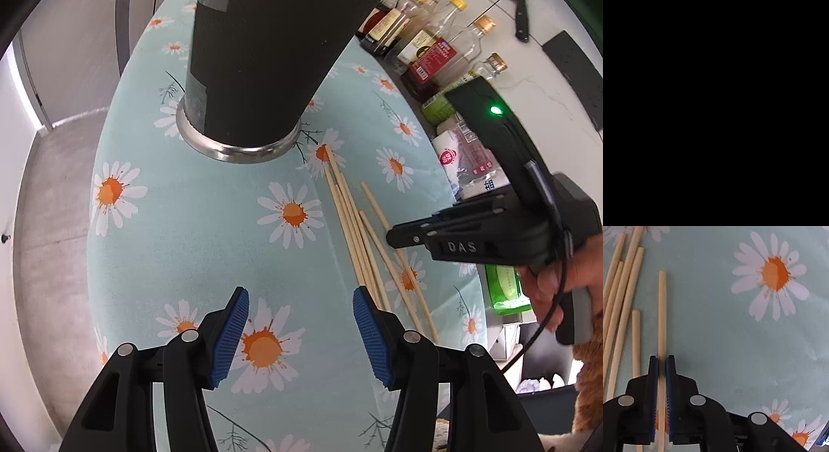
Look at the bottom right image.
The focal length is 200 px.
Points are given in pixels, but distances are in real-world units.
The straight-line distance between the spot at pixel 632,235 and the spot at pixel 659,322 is 6.1 cm.
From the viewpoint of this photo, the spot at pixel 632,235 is 10.7 cm away.
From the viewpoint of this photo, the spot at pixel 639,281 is 11.5 cm away.
